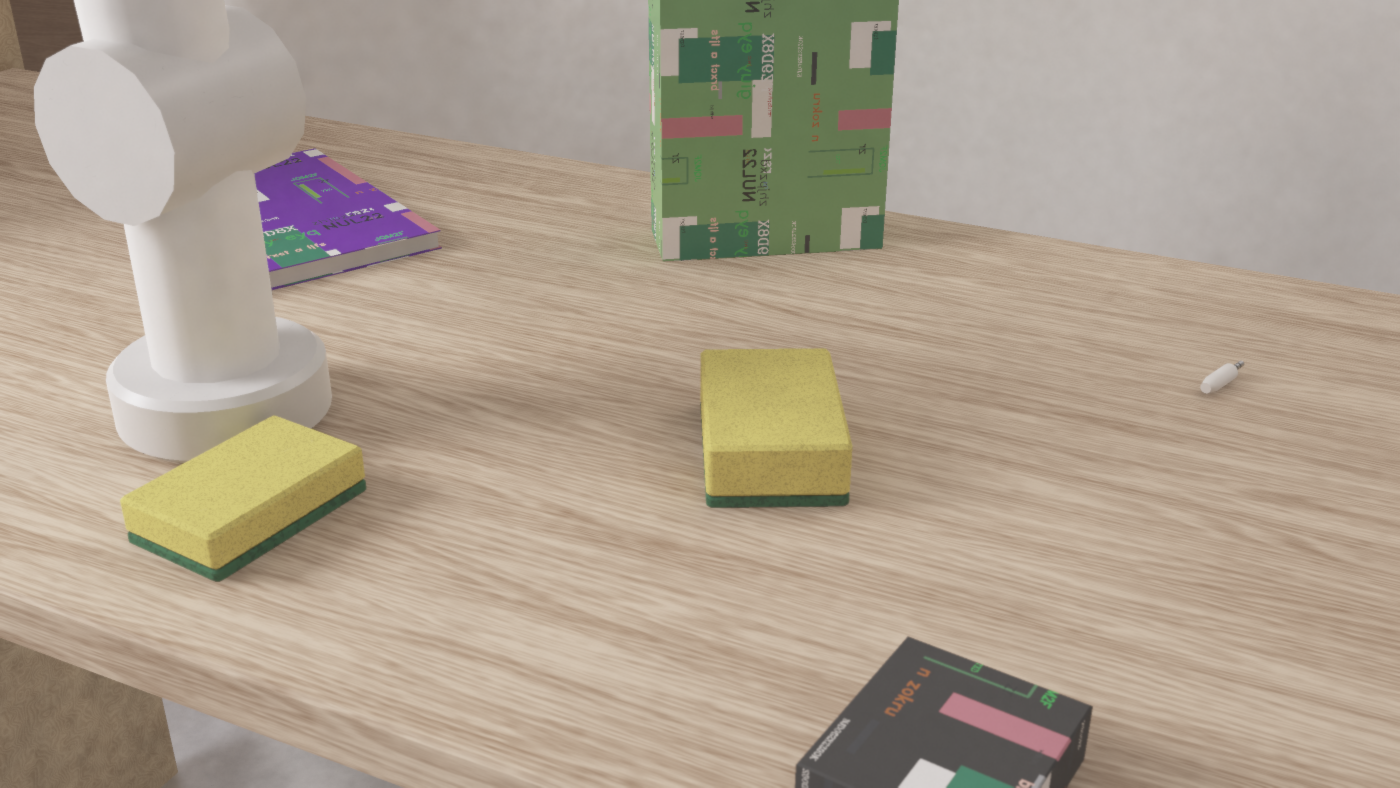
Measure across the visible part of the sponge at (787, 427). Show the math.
Physical size ~ 6.8 cm
Opposite edges: (702, 428), (847, 427)
Apparent size = sqrt((847 - 702)**2 + (428 - 427)**2) = 145 px
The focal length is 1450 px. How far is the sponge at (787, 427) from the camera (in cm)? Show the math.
Distance = focal length * physical size / apparent size = 1450 * 6.8 / 145 = 68.0 cm
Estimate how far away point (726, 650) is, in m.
0.59
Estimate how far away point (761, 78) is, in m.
0.90
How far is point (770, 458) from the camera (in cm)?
66.8
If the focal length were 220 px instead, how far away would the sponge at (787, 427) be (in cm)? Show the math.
Distance = focal length * physical size / apparent size = 220 * 6.8 / 145 = 10.3 cm
